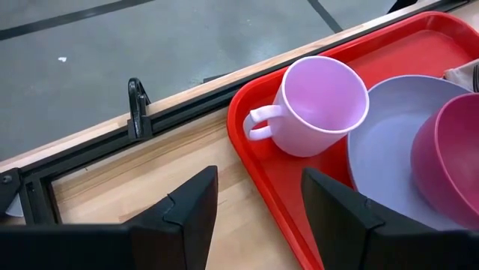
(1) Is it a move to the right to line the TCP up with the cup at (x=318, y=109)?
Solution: Yes.
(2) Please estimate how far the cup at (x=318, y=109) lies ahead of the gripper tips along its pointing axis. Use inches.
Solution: 8.1
